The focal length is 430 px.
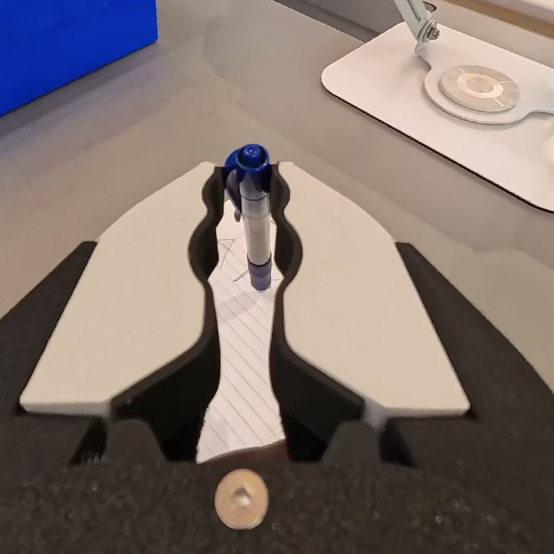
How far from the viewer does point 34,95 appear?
12.86 inches

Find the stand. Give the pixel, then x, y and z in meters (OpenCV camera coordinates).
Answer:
(499, 127), at (0.172, -0.120, 0.330)

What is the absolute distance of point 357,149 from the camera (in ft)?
1.041

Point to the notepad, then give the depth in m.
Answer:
(245, 355), 0.233 m

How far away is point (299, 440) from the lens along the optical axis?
0.705ft

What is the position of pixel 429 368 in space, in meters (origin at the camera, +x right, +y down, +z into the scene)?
(0.024, 0.013, 0.074)

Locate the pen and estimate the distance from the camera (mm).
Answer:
[256, 233], 157 mm

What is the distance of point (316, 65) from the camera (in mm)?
372

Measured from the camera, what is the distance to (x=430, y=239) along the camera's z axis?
278mm

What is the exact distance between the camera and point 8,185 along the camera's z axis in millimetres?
283

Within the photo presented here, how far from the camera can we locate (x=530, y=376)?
2.91 inches

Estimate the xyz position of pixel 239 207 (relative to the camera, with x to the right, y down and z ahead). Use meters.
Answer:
(-0.013, -0.026, 0.148)

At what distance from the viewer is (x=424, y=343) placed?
77mm
